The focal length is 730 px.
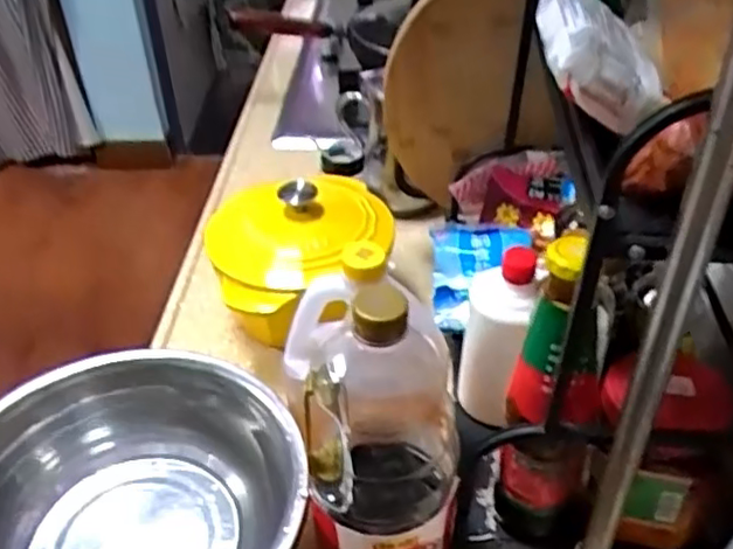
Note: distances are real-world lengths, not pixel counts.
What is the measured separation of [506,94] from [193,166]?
1.751 m

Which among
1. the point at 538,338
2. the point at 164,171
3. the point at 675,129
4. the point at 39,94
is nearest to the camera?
the point at 675,129

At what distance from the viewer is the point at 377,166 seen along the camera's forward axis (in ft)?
3.303

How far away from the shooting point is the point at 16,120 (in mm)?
2230

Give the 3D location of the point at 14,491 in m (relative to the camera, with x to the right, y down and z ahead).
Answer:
(-0.269, 0.166, 0.564)

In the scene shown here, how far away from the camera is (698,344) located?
580 mm

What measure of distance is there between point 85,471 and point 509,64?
55.1cm

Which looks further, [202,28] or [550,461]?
[202,28]

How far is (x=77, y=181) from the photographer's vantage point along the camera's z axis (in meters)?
2.333

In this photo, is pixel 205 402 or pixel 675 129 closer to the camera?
pixel 675 129

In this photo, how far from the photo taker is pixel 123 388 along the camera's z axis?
66.6 centimetres

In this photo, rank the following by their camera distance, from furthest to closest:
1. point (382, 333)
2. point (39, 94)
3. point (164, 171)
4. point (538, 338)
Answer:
point (164, 171)
point (39, 94)
point (538, 338)
point (382, 333)

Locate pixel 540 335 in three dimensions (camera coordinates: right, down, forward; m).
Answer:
(0.120, 0.042, 0.502)

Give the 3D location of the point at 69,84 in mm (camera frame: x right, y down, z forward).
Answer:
(-819, -524, 2031)

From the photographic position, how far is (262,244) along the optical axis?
30.18 inches

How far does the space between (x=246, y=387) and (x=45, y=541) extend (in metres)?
0.204

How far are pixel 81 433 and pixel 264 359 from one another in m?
0.230

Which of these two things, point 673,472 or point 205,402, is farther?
point 205,402

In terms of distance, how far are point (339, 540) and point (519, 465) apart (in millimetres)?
149

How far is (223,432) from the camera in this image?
648 mm

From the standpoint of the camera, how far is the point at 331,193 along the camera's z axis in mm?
811

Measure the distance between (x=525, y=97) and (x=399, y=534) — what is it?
1.496 feet

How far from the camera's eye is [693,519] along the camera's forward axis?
0.577 m
